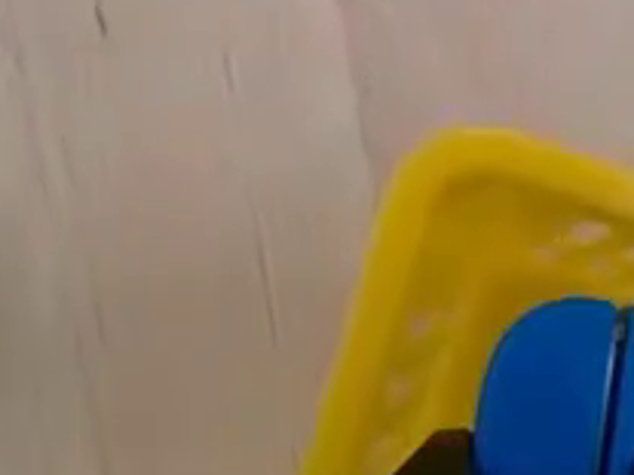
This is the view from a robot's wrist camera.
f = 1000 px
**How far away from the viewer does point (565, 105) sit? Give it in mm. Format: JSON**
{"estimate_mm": 147}

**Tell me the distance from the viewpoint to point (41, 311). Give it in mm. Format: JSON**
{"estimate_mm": 155}

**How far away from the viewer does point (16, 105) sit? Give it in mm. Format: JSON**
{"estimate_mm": 155}

